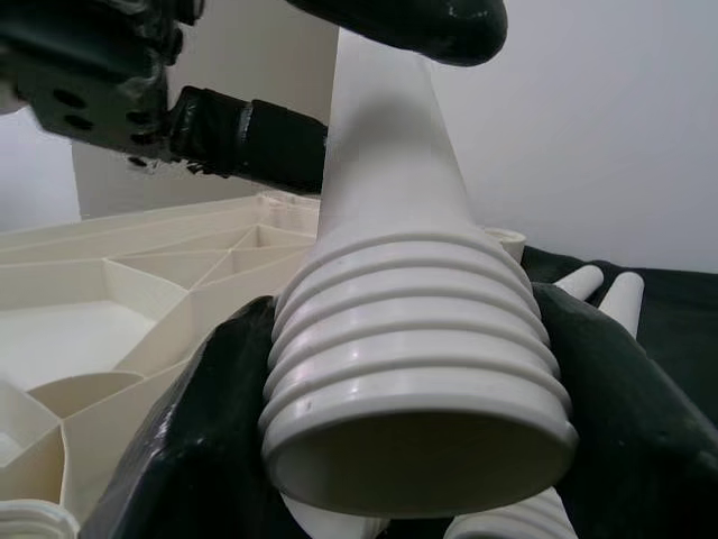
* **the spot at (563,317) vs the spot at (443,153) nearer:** the spot at (563,317)
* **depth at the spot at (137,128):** 0.11 m
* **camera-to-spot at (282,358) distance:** 0.07 m
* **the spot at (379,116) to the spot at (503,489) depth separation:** 0.04 m
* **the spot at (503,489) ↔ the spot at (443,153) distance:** 0.07 m
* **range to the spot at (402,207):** 0.08 m
